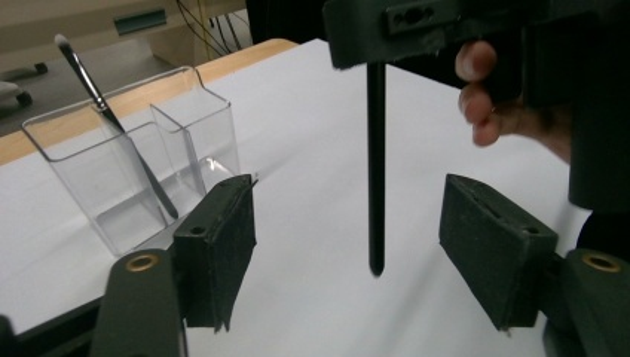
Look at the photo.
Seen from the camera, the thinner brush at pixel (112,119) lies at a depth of 24.1 centimetres.
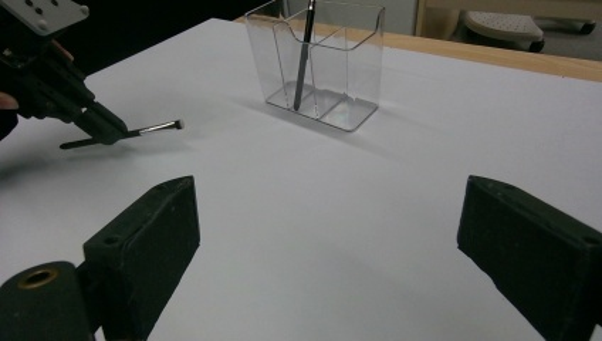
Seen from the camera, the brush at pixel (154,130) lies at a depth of 32.9 centimetres.
